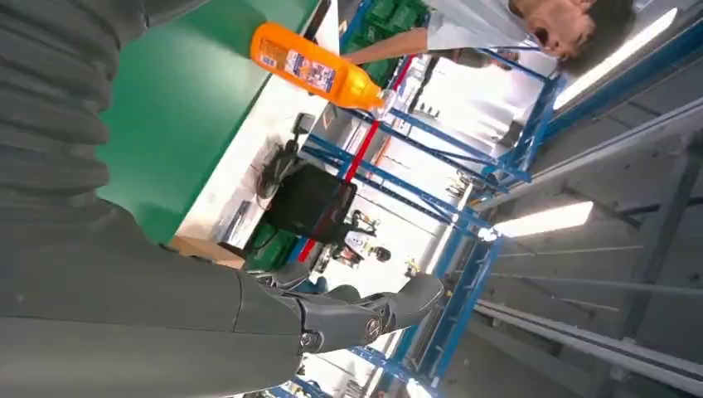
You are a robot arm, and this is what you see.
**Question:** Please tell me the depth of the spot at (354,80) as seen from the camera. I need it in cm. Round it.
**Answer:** 67 cm

